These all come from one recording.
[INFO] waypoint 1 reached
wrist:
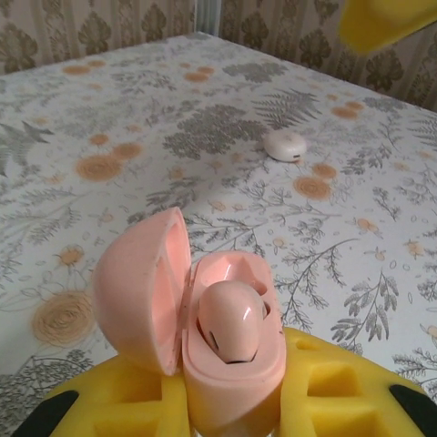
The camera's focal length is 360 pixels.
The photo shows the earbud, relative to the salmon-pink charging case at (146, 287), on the right.
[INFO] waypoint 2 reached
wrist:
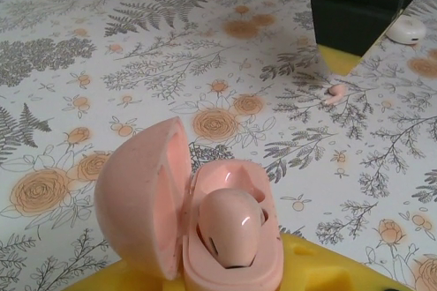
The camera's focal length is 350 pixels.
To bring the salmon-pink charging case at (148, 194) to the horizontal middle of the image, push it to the right.
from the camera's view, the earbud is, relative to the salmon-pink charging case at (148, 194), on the right.
